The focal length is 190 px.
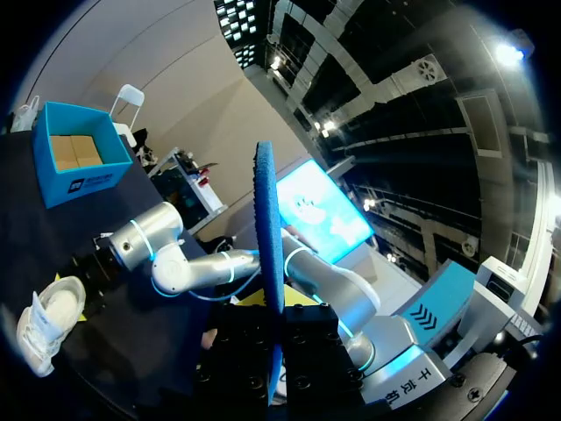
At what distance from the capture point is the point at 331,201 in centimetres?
171.8

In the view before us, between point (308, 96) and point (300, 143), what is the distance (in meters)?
5.659

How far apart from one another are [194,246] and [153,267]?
60.0cm

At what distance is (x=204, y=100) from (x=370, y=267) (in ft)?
10.828

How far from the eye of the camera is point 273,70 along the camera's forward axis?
5815 mm

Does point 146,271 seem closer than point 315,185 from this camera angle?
Yes

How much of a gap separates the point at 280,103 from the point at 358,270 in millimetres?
6996

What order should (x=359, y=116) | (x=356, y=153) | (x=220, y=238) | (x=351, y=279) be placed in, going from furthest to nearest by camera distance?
(x=356, y=153), (x=359, y=116), (x=220, y=238), (x=351, y=279)

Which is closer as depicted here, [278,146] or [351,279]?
[351,279]

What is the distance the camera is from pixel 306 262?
0.443 m

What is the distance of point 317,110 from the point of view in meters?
6.577

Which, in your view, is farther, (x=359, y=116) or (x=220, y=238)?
(x=359, y=116)

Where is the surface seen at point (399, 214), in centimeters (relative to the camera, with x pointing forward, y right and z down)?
(595.7, 454.3, -0.5)

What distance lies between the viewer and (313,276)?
0.391 meters

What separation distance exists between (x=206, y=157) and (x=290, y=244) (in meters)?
1.978

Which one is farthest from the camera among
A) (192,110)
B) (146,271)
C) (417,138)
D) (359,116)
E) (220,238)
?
(359,116)

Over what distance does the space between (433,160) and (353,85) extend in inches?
131.85

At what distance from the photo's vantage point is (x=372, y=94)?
4.253m

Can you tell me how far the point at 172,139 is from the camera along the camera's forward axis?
2002 millimetres

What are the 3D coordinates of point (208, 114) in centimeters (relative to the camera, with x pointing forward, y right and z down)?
(201.4, -91.0, -128.7)

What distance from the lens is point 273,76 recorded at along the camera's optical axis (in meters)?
6.064

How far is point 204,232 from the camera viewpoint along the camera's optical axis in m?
2.179

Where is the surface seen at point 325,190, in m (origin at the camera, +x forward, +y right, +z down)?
(1.764, 0.456, -0.232)
